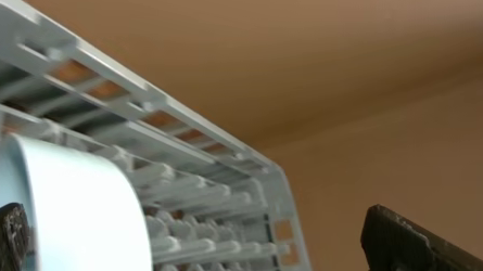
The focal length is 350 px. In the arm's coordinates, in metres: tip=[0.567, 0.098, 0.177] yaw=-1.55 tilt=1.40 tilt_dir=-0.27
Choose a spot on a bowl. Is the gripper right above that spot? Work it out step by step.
Bowl: at (73, 217)
Spot straight below the gripper: (55, 259)
Offset right in the picture ≈ 0.002 m
Offset up in the picture ≈ 0.015 m
Picture right, in the arm's axes = (cos(yaw), sin(yaw)) = (cos(-1.55), sin(-1.55)) = (0.021, -1.000)
Picture up, in the arm's axes = (-sin(yaw), cos(yaw)) = (1.000, 0.021)
Move = offset right × picture right + offset up × picture up = 0.002 × (0.021, -1.000) + 0.015 × (1.000, 0.021) = (0.015, -0.002) m
Target = tip + move = (0.567, 0.098) + (0.015, -0.002) = (0.582, 0.096) m
Length of the move = √(0.015² + (-0.002)²) = 0.015 m
Lined up (within 0.02 m)? 0.015 < 0.02, so yes
